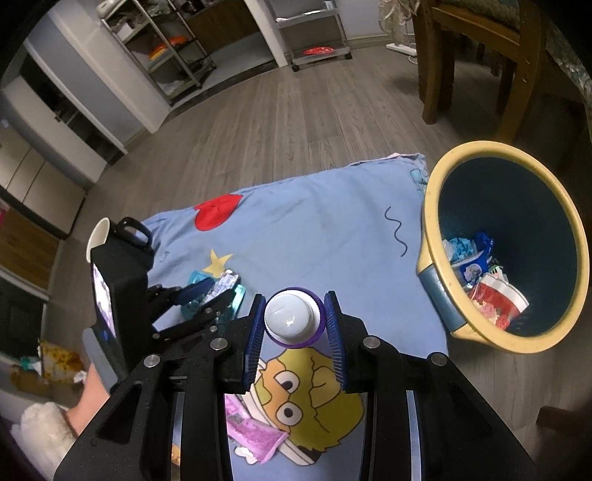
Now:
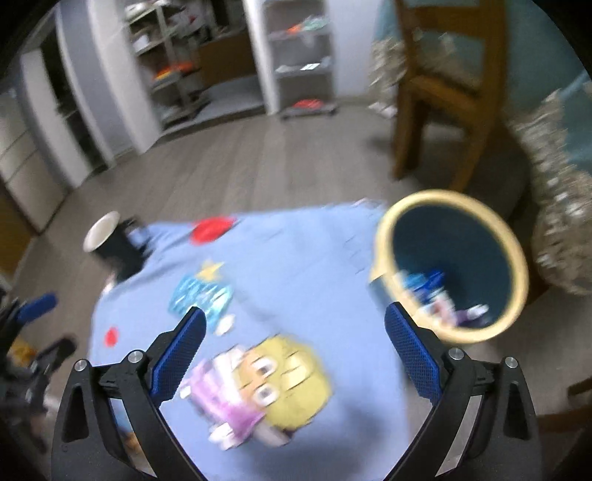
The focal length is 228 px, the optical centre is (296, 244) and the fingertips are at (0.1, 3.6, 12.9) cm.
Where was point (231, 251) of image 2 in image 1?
[242, 236]
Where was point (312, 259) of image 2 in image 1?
[341, 238]
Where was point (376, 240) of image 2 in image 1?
[424, 214]
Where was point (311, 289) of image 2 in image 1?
[342, 282]
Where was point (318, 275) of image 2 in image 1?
[350, 261]
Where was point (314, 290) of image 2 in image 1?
[346, 283]
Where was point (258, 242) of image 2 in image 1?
[272, 221]
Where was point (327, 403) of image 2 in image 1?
[359, 423]
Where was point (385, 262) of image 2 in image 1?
[436, 244]
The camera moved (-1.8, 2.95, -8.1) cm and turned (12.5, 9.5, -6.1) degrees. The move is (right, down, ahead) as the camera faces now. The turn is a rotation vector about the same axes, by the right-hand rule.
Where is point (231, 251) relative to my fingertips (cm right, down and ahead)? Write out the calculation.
Same point in image 1: (242, 236)
Lens distortion: small
With the camera's turn undone = (242, 236) rotated by (-12.5, -9.5, 6.1) degrees = (197, 279)
Parallax in x = 197 - 231 = -34 px
Pixels from centre = 197 - 296 = -99 px
Depth = (focal length * move right - pixels from centre * move ahead) / parallax = (228 * (-1.8) - (-99) * (-8.1)) / (-34) = (-410.4 - 801.9) / (-34) = -1212.3 / (-34) = 35.7 cm
Right of the camera ≈ -10.4 cm
Down from the camera ≈ 1.1 cm
Offset = (right, down, depth) - fingertips = (-10.4, 1.1, 35.7) - (0.1, 3.6, 12.9) = (-10.5, -2.5, 22.8) cm
Would the fingertips close on that exact spot? no
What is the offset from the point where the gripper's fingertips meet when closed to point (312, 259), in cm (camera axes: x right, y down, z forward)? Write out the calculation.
Same point in image 1: (341, 238)
Lens distortion: small
With the camera's turn undone = (341, 238) rotated by (-12.5, -9.5, 6.1) degrees = (301, 291)
Parallax in y = 291 - 259 = 32 px
Pixels from centre = 291 - 244 = 47 px
Depth = (focal length * move down - pixels from centre * move ahead) / parallax = (228 * 2.95 - 47 * (-8.1)) / 32 = (672.6 - (-380.7)) / 32 = 1053.3 / 32 = 32.9 cm
Right of the camera = (x - centre x) * depth / focal length = (312 - 296) * 32.9 / 228 = 2.3 cm
Down from the camera = (y - centre y) * depth / focal length = (259 - 244) * 32.9 / 228 = 2.2 cm
Offset = (right, down, depth) - fingertips = (2.3, 2.2, 32.9) - (0.1, 3.6, 12.9) = (2.2, -1.4, 20.0) cm
Would the fingertips close on that exact spot? no
